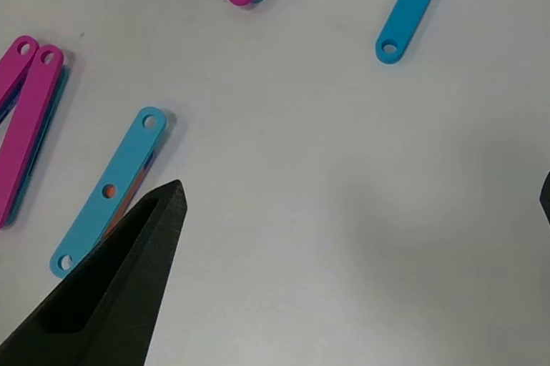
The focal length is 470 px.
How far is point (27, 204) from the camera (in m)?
0.304
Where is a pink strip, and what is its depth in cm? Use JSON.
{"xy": [8, 172], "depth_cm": 29.7}
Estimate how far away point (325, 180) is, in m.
0.281
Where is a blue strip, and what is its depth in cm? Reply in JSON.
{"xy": [132, 158], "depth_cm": 28.7}
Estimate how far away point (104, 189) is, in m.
0.288
